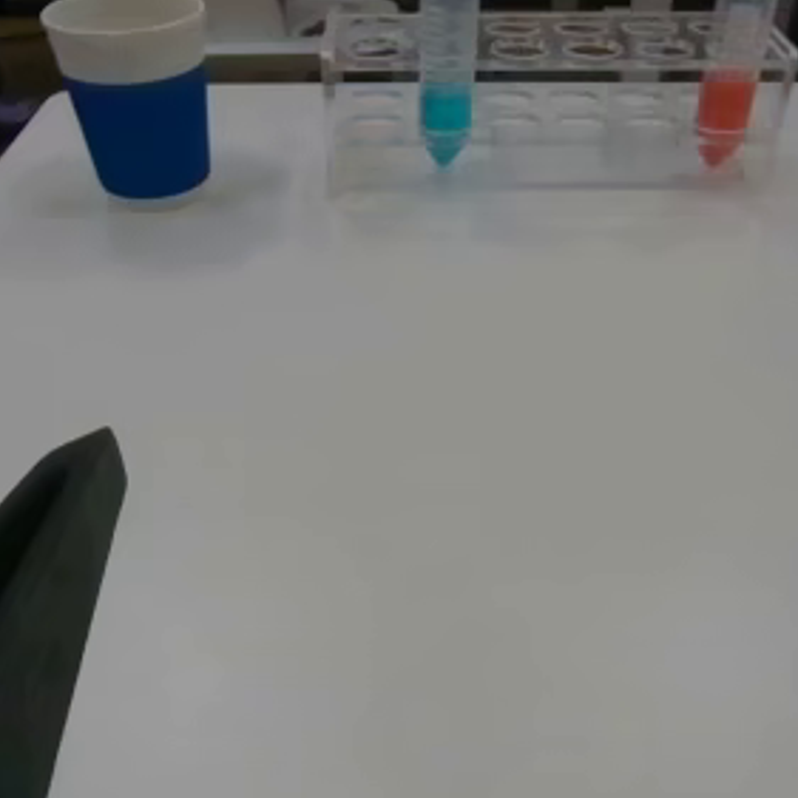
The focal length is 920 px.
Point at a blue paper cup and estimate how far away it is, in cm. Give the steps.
Pixel: (126, 35)
Opposite edges: (73, 101), (206, 95)
Size in the image = √((206 − 73)² + (101 − 95)²) = 133 px
Actual size ≈ 6.4 cm
Distance from the camera = focal length × actual size / size in the image = 920 × 6.4 / 133 = 44.3 cm
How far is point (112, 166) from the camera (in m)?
0.466
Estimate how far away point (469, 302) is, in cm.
41.8
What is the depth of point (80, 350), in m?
0.390
